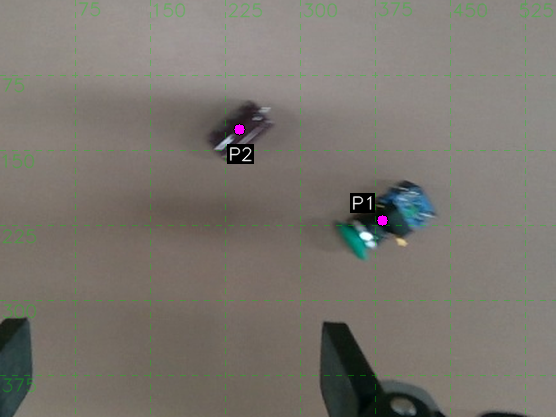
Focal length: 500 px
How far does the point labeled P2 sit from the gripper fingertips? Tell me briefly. Something like 27.0 cm.
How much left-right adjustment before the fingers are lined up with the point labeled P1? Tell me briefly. 16.3 cm to the right, more or less.
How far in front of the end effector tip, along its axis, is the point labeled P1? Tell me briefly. I'd say 26.8 cm.
